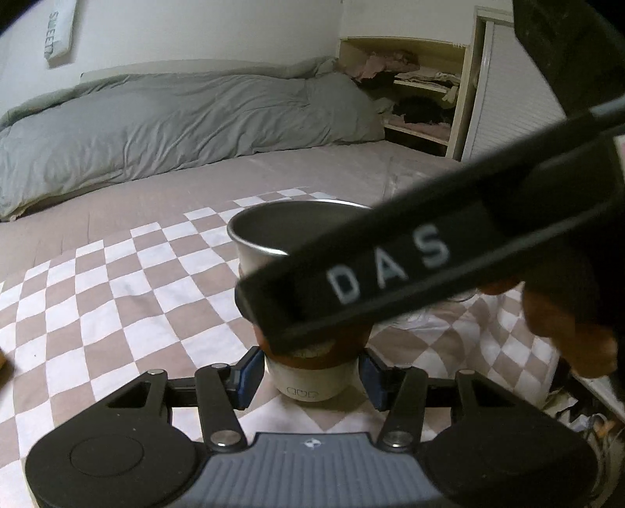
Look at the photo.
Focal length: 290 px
The spot at x=392, y=336 is at a depth of 0.228m.
Relative to the camera, the spot at x=157, y=173 sits at a depth of 0.758m.
The spot at x=474, y=75 and the spot at x=157, y=173 sit about 1.352m from each other.
The camera sees the spot at x=547, y=383 at a depth of 0.261m.
In this photo, of the spot at x=474, y=75 and the spot at x=110, y=87, the more distant one is the spot at x=474, y=75.
The spot at x=429, y=113 and the spot at x=223, y=156 differ in depth, and the closer of them is the spot at x=223, y=156.
